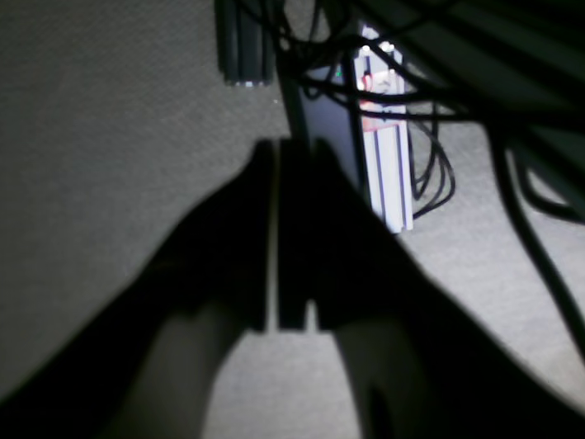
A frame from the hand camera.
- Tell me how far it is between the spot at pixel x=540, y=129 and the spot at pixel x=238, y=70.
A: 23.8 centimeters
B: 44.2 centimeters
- B
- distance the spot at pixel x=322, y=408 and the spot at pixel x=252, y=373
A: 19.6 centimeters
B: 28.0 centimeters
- A
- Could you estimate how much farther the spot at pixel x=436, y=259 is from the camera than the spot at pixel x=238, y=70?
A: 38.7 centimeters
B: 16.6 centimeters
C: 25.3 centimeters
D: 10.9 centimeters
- C
